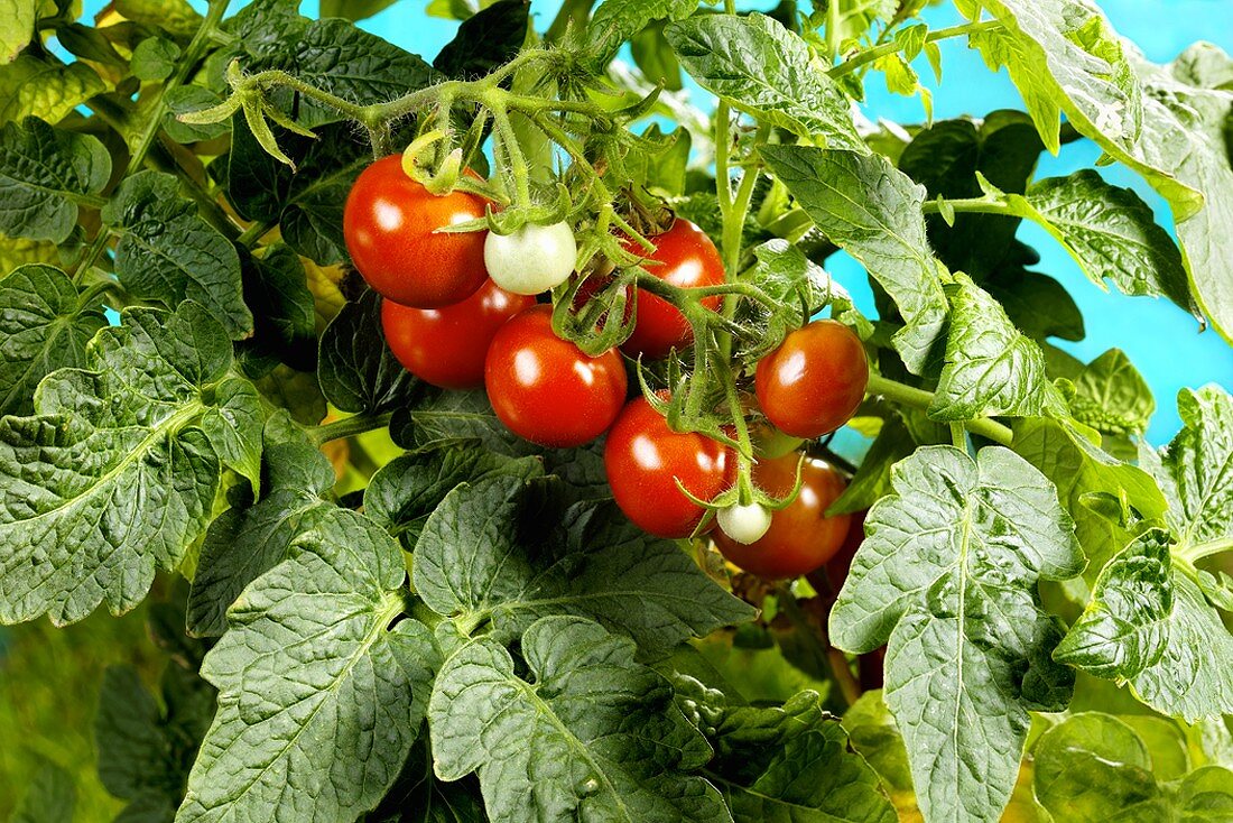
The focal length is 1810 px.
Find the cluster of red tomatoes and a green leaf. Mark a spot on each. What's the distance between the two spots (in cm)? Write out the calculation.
Cluster of red tomatoes: at (587, 394), depth ~ 39.0 cm
Green leaf: at (562, 567), depth ~ 40.5 cm
Offset across the image ~ 3.9 cm
Depth offset = 40.5 - 39.0 = 1.5 cm
Distance = sqrt(offset across the image**2 + depth offset**2) = sqrt(3.9**2 + 1.5**2) = 4.2 cm
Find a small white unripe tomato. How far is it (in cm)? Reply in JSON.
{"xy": [530, 258], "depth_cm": 35.7}
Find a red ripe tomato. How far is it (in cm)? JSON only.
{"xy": [451, 334], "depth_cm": 41.1}
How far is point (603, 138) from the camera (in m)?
0.377
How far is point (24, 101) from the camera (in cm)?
47.0
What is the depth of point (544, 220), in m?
0.355
